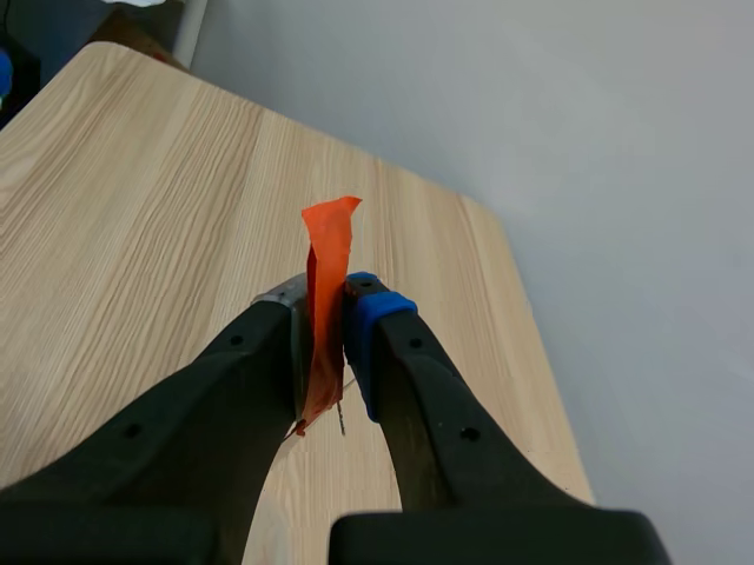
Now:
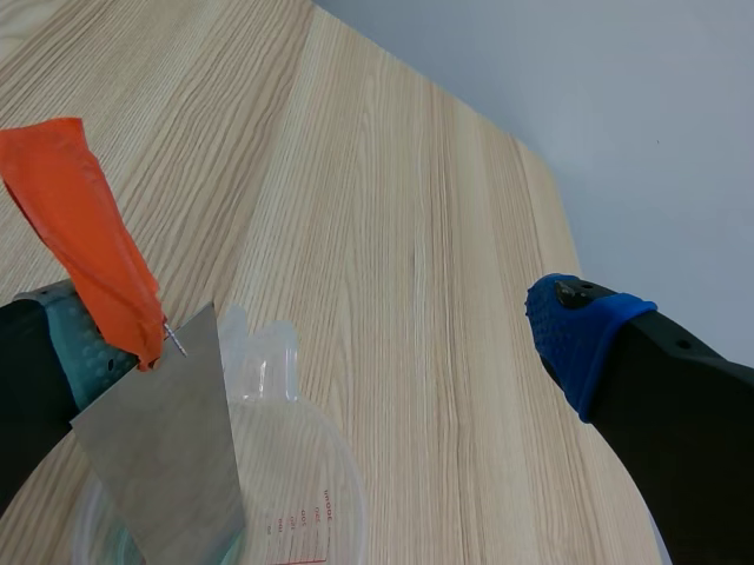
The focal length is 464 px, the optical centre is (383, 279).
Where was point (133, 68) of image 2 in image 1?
[103, 198]
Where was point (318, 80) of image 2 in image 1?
[268, 177]
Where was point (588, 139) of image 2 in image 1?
[525, 189]
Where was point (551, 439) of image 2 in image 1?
hidden
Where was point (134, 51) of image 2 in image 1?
[103, 183]
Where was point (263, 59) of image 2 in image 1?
[217, 168]
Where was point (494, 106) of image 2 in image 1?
[438, 169]
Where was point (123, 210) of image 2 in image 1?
[99, 323]
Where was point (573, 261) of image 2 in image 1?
[523, 302]
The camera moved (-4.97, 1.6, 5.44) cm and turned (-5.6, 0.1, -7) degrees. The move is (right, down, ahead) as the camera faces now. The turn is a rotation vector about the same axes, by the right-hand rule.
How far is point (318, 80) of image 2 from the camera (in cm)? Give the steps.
Match in image 1: (268, 177)
Lens distortion: small
With the camera's turn undone = (268, 177) rotated by (5.6, -0.1, 7) degrees = (280, 114)
Disparity in x = 280 − 318 = -38 px
Pixels from centre = 280 − 383 = -103 px
Depth = (focal length × move right − pixels from centre × move ahead) / disparity = (464 × (-4.97) − (-103) × 5.44) / (-38) = (-2306.08 − (-560.32)) / (-38) = -1745.76 / (-38) = 45.9 cm
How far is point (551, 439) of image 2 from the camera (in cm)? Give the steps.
Match in image 1: hidden, so can't triangulate
Estimated depth ≈ 38.3 cm
